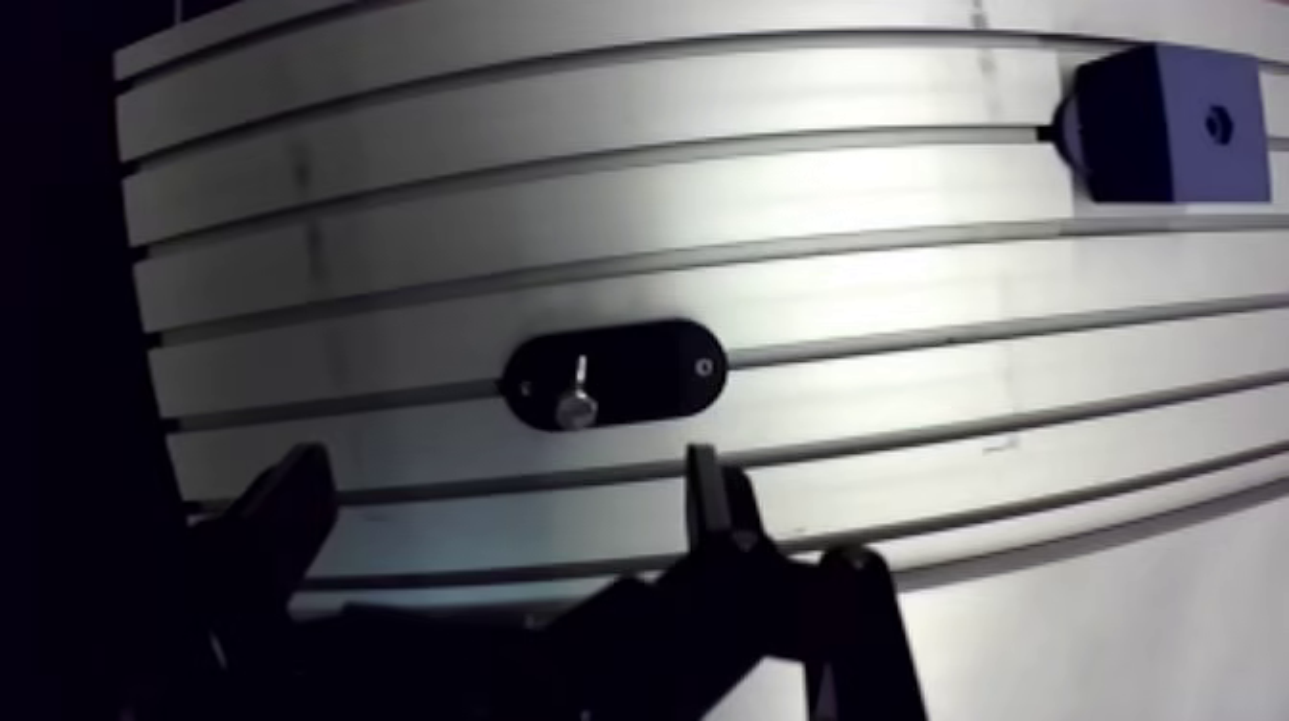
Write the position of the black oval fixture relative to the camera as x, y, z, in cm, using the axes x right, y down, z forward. [-0.6, -0.2, 33.1]
